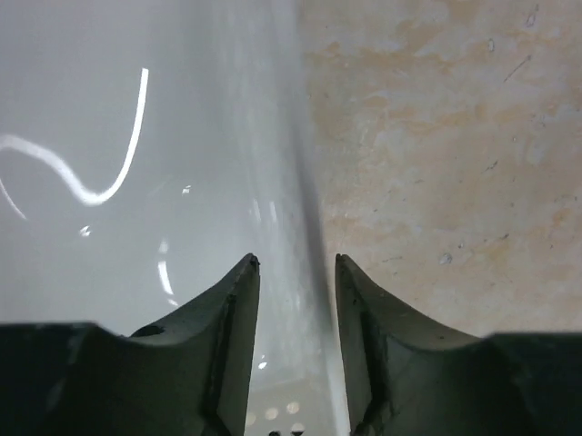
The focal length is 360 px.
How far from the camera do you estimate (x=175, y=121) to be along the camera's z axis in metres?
0.177

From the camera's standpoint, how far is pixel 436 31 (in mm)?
181

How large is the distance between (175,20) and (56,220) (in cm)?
11.8

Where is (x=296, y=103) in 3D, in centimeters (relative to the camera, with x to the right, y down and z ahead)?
(0.1, -6.0, 18.3)

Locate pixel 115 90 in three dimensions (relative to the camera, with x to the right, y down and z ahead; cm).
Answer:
(-8.5, -6.1, 16.7)

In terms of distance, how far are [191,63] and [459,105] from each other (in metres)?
0.145

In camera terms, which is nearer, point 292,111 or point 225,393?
point 225,393

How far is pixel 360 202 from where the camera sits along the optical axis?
0.210 meters

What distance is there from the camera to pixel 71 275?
0.653 ft

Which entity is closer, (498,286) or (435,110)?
(435,110)

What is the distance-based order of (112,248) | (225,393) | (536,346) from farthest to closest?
1. (112,248)
2. (225,393)
3. (536,346)

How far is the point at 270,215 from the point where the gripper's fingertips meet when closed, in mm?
61

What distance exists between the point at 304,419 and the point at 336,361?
0.195ft

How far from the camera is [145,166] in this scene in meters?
0.183

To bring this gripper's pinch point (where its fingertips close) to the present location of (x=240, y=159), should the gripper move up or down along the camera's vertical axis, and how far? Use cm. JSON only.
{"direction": "up", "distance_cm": 5.1}

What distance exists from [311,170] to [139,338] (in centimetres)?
14.5

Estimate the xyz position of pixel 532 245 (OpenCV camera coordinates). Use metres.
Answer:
(0.165, 0.019, 0.245)

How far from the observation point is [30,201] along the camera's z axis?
0.590 ft

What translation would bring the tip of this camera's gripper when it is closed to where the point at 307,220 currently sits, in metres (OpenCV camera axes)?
(0.006, -0.018, 0.060)

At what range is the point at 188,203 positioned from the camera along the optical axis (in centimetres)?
19.4

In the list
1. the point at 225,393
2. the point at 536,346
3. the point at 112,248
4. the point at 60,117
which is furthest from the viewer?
the point at 112,248

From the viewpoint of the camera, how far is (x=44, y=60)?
158 millimetres

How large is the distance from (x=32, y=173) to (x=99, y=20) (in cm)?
8.1

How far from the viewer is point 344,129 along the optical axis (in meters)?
0.193

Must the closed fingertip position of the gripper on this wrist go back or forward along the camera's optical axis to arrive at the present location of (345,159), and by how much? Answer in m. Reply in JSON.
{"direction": "forward", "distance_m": 0.050}

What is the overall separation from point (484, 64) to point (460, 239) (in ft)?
0.347

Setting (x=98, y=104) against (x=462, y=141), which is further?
(x=462, y=141)
